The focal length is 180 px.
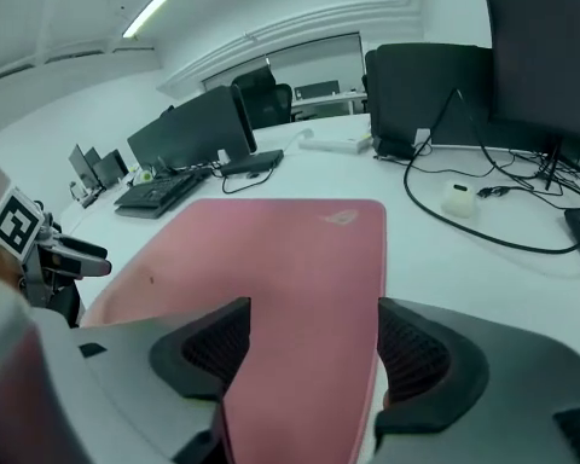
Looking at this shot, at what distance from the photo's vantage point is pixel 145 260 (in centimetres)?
31.0

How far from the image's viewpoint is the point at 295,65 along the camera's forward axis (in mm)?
2533

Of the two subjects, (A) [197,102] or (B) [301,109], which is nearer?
(A) [197,102]

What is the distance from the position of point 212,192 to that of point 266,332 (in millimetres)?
394

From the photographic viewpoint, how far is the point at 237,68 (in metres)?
2.883

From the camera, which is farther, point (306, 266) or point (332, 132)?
point (332, 132)

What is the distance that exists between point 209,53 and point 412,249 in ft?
13.393

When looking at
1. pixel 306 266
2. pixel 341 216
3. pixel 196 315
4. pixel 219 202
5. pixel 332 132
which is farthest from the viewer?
pixel 332 132

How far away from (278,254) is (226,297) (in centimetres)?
8.3

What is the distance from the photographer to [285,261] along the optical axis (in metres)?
0.227

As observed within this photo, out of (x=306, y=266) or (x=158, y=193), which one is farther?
(x=158, y=193)

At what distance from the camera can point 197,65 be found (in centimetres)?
257.4

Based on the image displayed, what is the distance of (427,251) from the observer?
0.177 meters

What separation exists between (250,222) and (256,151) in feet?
1.479

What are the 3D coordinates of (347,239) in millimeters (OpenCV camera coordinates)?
(73, 11, 226)

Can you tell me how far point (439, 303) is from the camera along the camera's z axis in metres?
0.136

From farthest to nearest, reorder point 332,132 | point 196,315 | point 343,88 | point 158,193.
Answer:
1. point 343,88
2. point 332,132
3. point 158,193
4. point 196,315

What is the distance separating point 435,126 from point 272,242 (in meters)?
0.439

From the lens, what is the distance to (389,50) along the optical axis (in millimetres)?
229

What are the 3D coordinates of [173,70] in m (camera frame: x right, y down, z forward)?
(-2.859, -3.593, 2.934)

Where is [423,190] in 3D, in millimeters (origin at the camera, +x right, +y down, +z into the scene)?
(223, -66, 252)

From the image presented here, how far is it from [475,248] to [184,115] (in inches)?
32.75

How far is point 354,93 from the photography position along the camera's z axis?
86.22 inches
